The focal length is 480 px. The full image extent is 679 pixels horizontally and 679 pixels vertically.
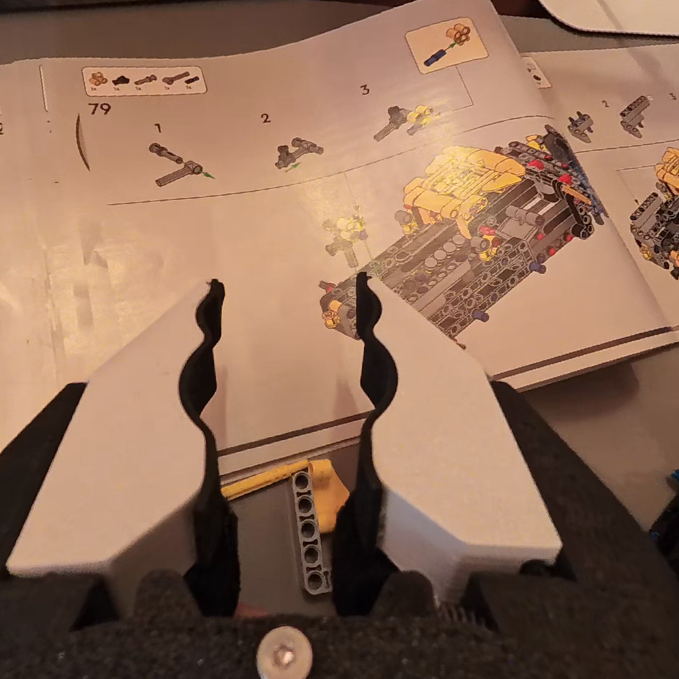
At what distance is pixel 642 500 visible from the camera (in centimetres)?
22.3

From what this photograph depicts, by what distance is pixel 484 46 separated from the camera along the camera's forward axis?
0.233 metres

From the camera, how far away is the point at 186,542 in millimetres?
69

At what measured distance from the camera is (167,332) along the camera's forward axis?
0.103 m

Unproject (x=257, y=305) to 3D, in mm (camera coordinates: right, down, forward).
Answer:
(-35, -14, 193)

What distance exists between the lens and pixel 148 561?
0.208 ft

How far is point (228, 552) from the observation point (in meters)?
0.162

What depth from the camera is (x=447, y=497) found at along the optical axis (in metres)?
0.073

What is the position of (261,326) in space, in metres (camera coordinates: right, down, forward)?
(-0.033, -0.005, 0.190)

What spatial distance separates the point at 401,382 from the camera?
0.095 m

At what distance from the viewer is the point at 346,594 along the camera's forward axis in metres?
0.167
